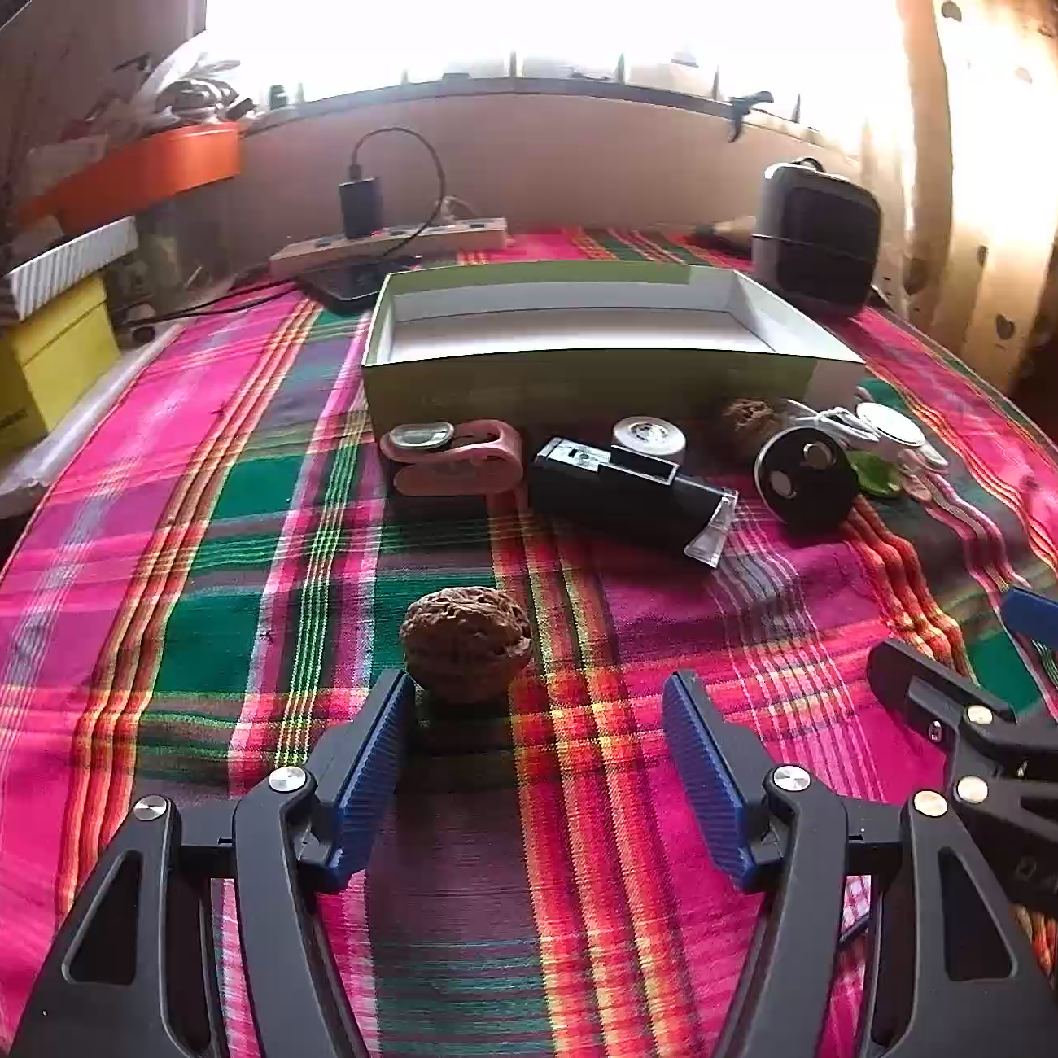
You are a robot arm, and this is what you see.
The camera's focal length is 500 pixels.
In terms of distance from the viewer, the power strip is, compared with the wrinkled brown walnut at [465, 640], farther.
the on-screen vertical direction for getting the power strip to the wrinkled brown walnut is down
